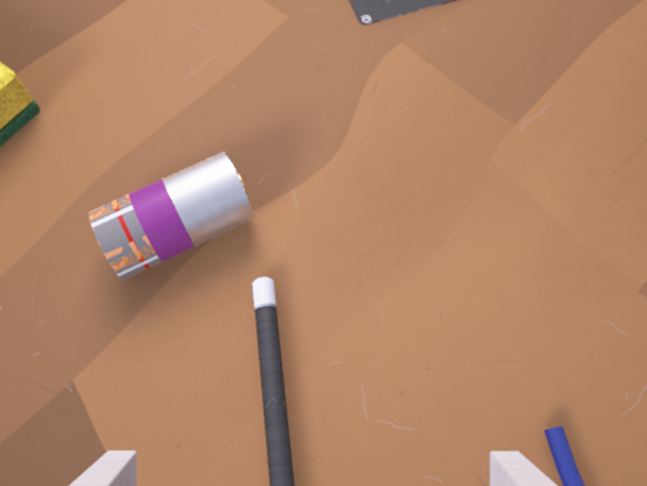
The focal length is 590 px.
**Question:** Is the pen at (274,399) less than 40 cm out from the lens? Answer yes or no.
**Answer:** yes

**Question:** Is the battery at (171,215) less than 40 cm out from the lens? Answer yes or no.
**Answer:** yes

**Question:** Is point (362,55) less than 10 cm out from the lens? Answer yes or no.
**Answer:** no

